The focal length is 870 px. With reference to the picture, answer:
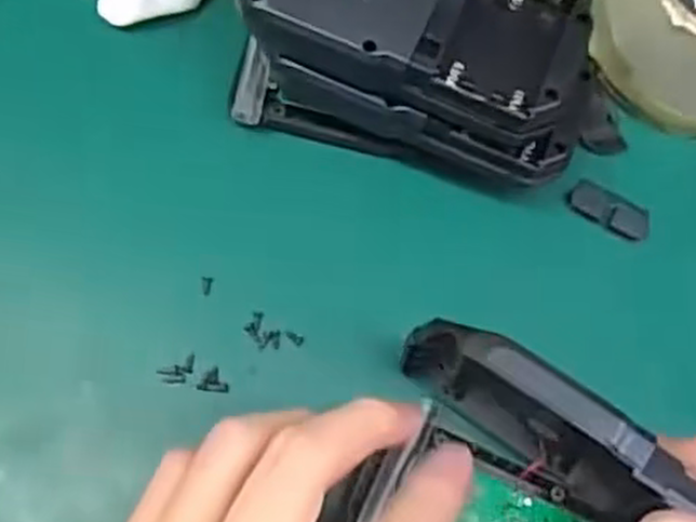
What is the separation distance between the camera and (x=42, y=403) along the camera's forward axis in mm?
284

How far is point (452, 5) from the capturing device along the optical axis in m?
0.27

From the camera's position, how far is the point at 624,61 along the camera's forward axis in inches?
12.39

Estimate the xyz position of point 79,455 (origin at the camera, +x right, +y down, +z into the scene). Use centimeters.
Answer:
(-8.7, 6.3, 28.1)

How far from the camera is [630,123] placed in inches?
12.96

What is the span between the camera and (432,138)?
0.29 meters

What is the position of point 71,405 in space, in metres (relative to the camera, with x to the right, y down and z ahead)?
(-0.091, 0.047, 0.285)

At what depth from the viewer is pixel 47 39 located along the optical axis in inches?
12.49

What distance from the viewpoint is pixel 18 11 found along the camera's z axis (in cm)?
32.0

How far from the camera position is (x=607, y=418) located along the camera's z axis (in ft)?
0.75

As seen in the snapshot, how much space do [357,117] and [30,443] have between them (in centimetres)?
15.2

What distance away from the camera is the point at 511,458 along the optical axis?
279 mm

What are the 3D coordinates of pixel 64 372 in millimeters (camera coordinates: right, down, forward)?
(-95, 37, 287)

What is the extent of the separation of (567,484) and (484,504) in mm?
27
